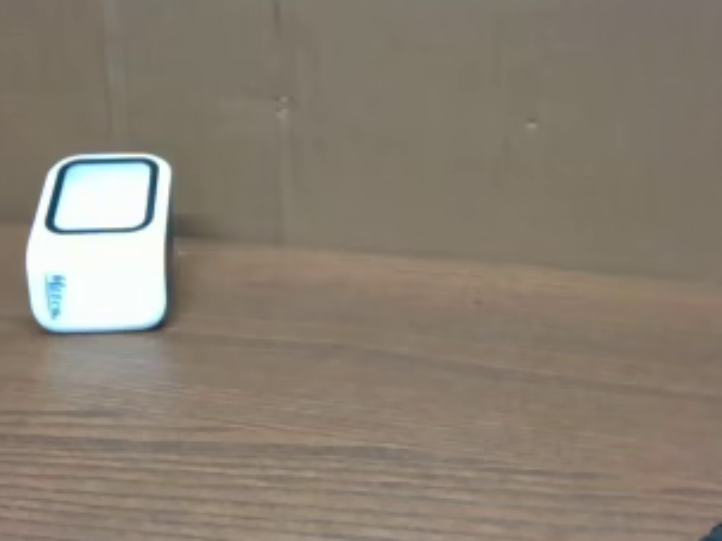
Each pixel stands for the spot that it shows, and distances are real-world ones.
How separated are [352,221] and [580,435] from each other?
28.0cm

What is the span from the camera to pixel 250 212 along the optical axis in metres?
0.649

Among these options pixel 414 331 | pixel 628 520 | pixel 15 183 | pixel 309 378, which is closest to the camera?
pixel 628 520

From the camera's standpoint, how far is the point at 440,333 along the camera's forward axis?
1.718 feet

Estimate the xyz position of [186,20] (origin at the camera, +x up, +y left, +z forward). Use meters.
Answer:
(0.194, 0.136, 0.593)

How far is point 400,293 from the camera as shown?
579mm

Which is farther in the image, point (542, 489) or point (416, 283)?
point (416, 283)

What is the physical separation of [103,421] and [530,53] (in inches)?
15.12

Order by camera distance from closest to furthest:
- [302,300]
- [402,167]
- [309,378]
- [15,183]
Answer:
1. [309,378]
2. [302,300]
3. [402,167]
4. [15,183]

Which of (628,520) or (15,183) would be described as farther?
(15,183)

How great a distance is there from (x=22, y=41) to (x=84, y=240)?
23.6cm

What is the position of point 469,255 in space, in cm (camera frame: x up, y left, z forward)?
(1.2, -8.7, 63.2)

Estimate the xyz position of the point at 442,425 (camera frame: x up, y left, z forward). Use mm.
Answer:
(-86, -45, 427)

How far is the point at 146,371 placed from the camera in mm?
469

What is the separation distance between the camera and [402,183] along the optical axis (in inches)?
24.29

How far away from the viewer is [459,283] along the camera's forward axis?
1.952ft

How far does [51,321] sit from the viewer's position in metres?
0.499

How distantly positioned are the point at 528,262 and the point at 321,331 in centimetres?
19.6

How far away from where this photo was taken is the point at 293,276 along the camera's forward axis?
60.1 centimetres

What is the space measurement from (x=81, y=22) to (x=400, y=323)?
353mm

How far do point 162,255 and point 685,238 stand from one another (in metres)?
0.389

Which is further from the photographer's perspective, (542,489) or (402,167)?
(402,167)

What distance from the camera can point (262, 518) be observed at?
0.358 m
